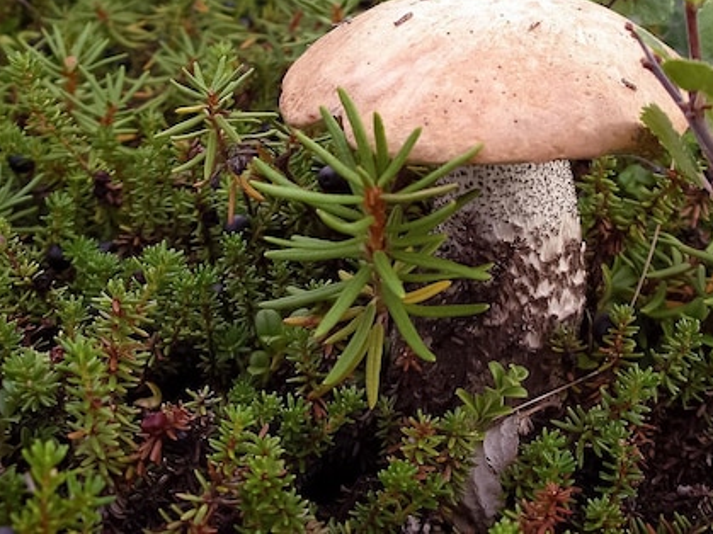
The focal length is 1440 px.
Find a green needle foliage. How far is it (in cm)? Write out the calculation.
Position in the image: (370, 247)
Edge pixels: (339, 90), (376, 400)
Size in the image = sqrt((376 - 339)^2 + (400 - 90)^2) = 312 px
Actual size: about 6.9 cm
Distance from the camera = focal length * actual size / size in the image = 1440 * 6.9 / 312 = 31.8 cm
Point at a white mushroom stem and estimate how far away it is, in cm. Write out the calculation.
Position in the image: (514, 296)
Edge pixels: (467, 528), (531, 164)
Size in the image = sqrt((531 - 467)^2 + (528 - 164)^2) = 370 px
Actual size: about 9.7 cm
Distance from the camera = focal length * actual size / size in the image = 1440 * 9.7 / 370 = 37.8 cm
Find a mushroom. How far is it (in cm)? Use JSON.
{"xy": [521, 159], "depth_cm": 31.7}
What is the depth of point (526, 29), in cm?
33.8
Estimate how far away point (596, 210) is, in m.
0.413
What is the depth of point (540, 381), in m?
0.382
